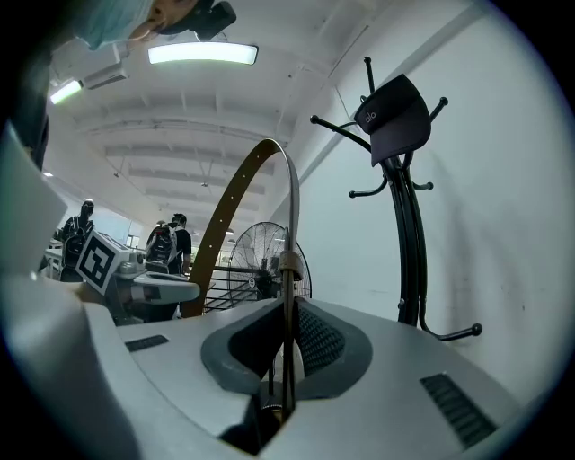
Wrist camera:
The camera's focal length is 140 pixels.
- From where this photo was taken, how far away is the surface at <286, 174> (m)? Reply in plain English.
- The camera sees the surface at <286, 174> at a depth of 2.25m.
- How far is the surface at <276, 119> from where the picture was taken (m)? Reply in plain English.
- In camera coordinates, the surface at <276, 119> has a depth of 2.01m.
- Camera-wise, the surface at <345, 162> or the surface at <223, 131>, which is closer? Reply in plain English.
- From the camera's viewpoint, the closer of the surface at <345, 162> and the surface at <223, 131> is the surface at <345, 162>.
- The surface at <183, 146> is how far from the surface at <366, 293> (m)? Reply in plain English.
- The 3D distance between the surface at <366, 293> and the surface at <183, 146> comes to 4.25m.
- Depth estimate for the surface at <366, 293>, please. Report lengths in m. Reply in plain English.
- The surface at <366, 293> appears at a camera distance of 0.58m.
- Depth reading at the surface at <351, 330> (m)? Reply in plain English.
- The z-distance from the camera to the surface at <351, 330> is 0.06m.
